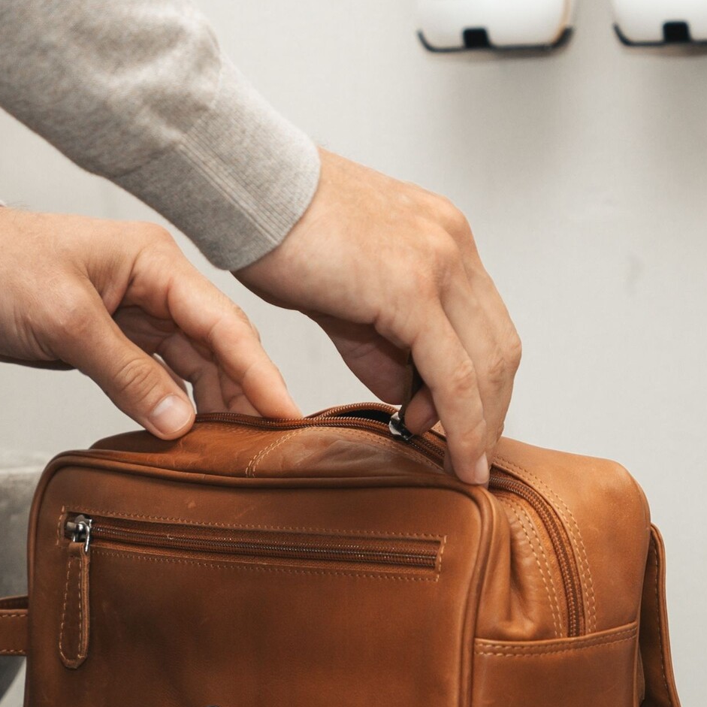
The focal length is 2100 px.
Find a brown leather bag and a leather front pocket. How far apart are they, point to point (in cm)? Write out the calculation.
Brown leather bag: pixel (364, 663), depth ≈ 86.7 cm
Leather front pocket: pixel (256, 658), depth ≈ 89.8 cm
Gap in the image plane ≈ 4.7 cm
Depth gap = 89.8 - 86.7 = 3.1 cm
Straight-line distance = sqrt(gap in the image plane^2 + depth gap^2) = sqrt(4.7^2 + 3.1^2) = 5.6 cm
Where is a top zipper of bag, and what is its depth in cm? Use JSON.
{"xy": [436, 454], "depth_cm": 91.9}
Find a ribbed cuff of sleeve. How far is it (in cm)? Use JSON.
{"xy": [232, 176], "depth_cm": 82.3}
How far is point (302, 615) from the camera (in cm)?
88.6
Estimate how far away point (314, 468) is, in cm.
91.4
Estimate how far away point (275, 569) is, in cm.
89.8
